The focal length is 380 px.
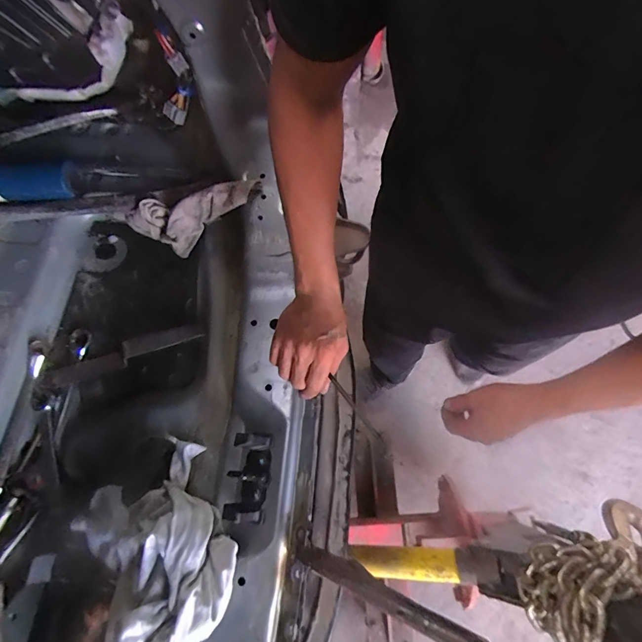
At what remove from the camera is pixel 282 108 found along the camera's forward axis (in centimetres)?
38.0

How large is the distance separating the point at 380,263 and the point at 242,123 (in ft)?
1.026

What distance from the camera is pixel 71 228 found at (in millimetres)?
664

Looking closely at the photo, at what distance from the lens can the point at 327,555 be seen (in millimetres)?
399

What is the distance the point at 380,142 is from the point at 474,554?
59.81 inches

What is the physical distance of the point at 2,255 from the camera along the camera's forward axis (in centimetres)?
64.4

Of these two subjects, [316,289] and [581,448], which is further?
[581,448]

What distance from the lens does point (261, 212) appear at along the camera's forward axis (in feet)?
1.862

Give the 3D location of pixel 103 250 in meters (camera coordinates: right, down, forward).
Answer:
(-0.391, -0.128, 0.681)

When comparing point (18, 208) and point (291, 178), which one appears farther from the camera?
point (18, 208)

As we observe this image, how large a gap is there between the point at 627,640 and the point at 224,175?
2.508 ft

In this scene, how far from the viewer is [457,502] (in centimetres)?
92.3

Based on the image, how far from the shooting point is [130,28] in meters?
0.666

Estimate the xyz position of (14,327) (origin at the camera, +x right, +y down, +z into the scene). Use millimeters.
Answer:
(-484, 11, 598)

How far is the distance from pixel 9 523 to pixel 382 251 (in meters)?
0.650

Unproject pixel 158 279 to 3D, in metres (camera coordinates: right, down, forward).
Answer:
(-0.275, -0.070, 0.641)

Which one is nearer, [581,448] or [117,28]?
[117,28]

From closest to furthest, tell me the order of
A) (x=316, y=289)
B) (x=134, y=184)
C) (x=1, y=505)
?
1. (x=316, y=289)
2. (x=1, y=505)
3. (x=134, y=184)

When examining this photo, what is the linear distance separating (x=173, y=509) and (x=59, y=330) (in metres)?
0.395

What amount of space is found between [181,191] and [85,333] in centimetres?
27.8

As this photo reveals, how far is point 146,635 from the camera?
14.84 inches

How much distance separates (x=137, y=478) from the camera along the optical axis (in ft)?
1.542

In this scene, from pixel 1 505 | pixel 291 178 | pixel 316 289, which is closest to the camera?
pixel 291 178
